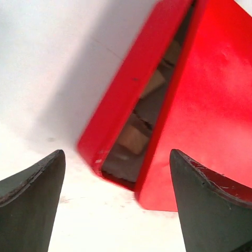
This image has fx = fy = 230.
lateral offset of the lid @ x=232, y=105 from the gripper fingers? [inches] A rough figure will do.
It comes to 5 in to the right.

Find: distance between gripper tips and the chocolate @ x=134, y=137. [inches] A rough figure will do.
I estimate 4 in.

From the tips of the fingers, how far forward along the approach axis is the lid @ x=232, y=105? [inches] A rough figure will do.
Still 3 in.

Is the box @ x=122, y=99 still farther away than 1 in along the line the tool tip is pointing? (Y/N)
Y

